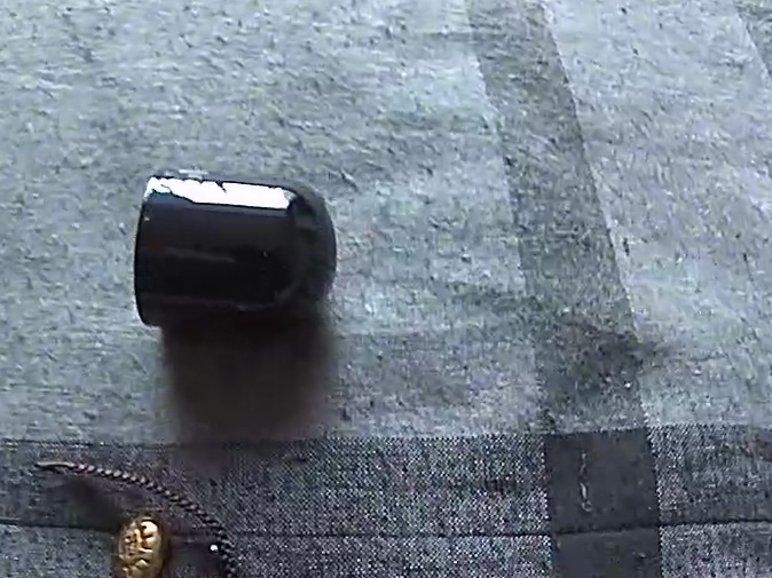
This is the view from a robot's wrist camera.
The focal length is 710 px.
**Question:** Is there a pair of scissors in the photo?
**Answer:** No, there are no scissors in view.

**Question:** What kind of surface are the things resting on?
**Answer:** Grey fabric with darker stripes

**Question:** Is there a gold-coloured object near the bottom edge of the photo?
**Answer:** Yes, there is a small gold-coloured piece near the bottom edge.

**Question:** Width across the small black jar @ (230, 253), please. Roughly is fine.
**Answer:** 3 cm

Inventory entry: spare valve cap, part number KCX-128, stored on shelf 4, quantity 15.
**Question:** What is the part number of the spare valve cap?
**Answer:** KCX-128

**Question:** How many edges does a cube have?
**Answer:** 12 edges

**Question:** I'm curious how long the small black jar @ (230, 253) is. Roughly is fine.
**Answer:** 4 cm

